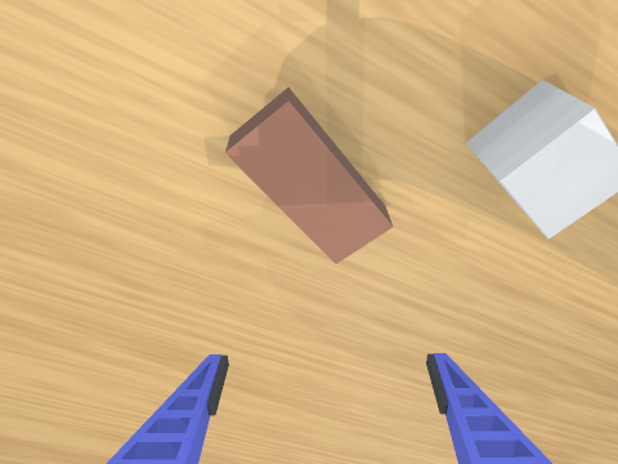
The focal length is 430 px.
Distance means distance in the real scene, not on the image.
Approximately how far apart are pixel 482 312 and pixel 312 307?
0.131m

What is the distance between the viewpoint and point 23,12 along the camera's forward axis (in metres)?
0.207

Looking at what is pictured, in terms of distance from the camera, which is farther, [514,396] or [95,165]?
[514,396]

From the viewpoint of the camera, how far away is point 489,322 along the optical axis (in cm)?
33.4

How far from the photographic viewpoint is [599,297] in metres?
0.324

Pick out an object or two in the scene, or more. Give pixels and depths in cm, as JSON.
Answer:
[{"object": "block", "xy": [308, 177], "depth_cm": 23.2}]

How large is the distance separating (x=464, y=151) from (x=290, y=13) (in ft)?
0.406

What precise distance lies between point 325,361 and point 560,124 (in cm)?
24.0

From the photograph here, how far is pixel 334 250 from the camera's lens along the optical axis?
25.9 centimetres

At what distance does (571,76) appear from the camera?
23.1 centimetres

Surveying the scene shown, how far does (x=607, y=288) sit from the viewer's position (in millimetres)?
319

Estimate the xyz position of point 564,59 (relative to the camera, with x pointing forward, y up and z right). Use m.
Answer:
(0.226, 0.092, 0.136)

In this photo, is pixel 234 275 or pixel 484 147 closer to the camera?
pixel 484 147

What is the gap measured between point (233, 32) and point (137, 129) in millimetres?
74

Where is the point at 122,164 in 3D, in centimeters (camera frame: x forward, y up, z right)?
(25.0, 3.8, -10.5)

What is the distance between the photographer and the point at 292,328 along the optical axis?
1.074ft

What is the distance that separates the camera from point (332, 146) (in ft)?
0.779

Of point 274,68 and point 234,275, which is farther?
point 234,275
